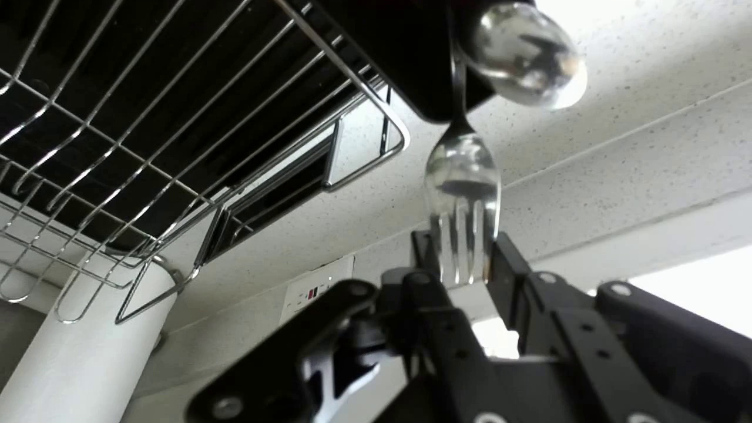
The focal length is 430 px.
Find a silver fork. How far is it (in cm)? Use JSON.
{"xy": [463, 178], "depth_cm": 14.2}
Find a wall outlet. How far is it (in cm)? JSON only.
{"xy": [309, 285], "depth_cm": 58.5}
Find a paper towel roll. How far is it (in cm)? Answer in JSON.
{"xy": [71, 383], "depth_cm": 48.6}
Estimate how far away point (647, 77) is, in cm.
36.7
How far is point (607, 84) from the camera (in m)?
0.374
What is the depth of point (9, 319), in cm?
66.4
